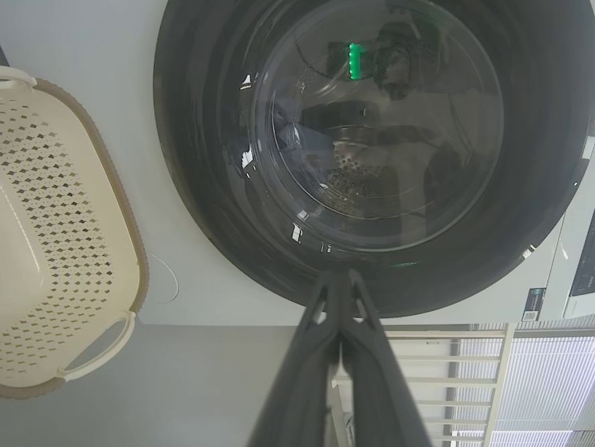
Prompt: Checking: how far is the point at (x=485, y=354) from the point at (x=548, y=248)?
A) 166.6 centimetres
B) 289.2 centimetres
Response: A) 166.6 centimetres

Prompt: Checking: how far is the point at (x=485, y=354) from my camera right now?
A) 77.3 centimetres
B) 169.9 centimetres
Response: B) 169.9 centimetres

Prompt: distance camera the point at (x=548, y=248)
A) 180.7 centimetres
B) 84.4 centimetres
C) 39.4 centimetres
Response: C) 39.4 centimetres

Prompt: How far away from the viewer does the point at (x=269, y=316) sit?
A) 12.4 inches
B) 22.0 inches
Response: B) 22.0 inches

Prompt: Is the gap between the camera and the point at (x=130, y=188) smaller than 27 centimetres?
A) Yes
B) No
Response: B) No

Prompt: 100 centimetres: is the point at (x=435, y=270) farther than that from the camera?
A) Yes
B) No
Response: B) No

